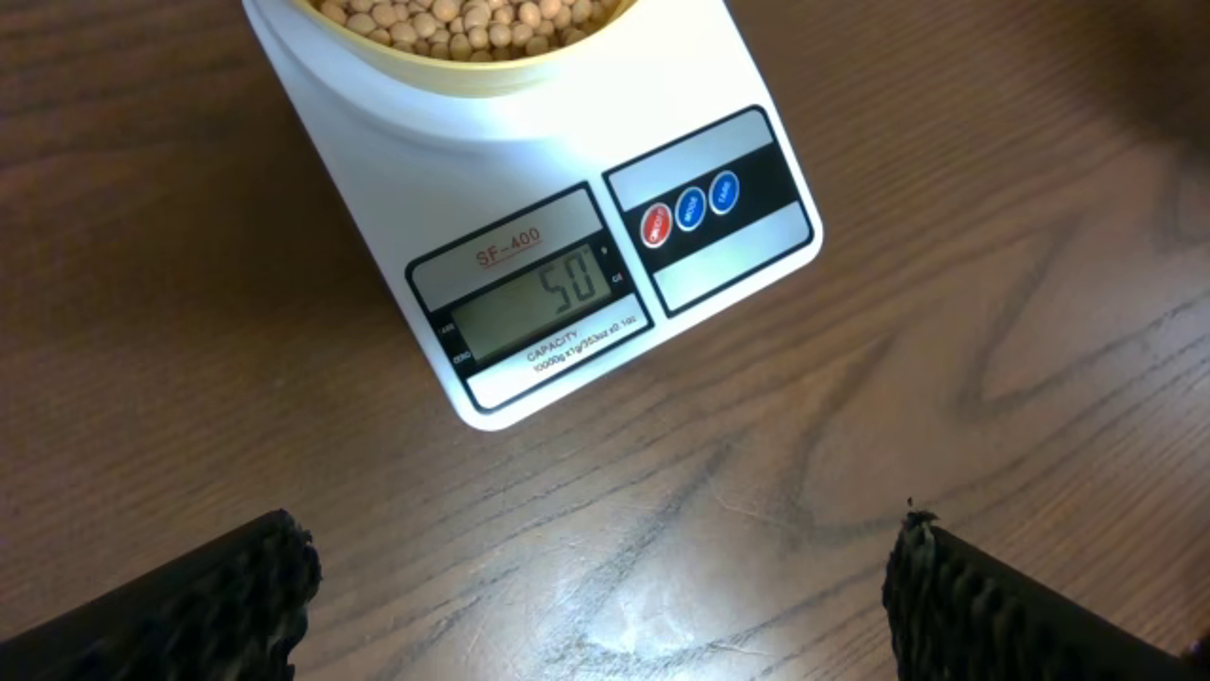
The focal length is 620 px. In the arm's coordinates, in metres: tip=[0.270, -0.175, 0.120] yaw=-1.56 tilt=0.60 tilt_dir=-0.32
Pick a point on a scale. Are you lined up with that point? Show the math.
Scale: at (362, 140)
Spot straight below the gripper: (528, 472)
Error right in the image ~ -0.057 m
Error up in the image ~ 0.105 m
Image right, in the arm's axes = (cos(yaw), sin(yaw)) = (cos(-1.56), sin(-1.56)) = (0.011, -1.000)
Image up, in the arm's axes = (-sin(yaw), cos(yaw)) = (1.000, 0.011)
Move = error right * image right + error up * image up = -0.057 * (0.011, -1.000) + 0.105 * (1.000, 0.011) = (0.104, 0.058) m
New position = tip + move = (0.270, -0.175) + (0.104, 0.058) = (0.374, -0.117) m
Length of the move = sqrt(0.104**2 + 0.058**2) = 0.119 m
Lined up (within 0.02 m)? 0.119 >= 0.02, so no
